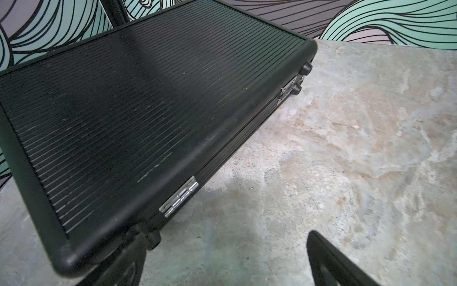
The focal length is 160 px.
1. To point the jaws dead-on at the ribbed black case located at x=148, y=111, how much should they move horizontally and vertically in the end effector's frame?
left by 67 mm and up by 50 mm
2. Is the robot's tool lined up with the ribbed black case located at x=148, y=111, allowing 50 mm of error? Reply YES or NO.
NO
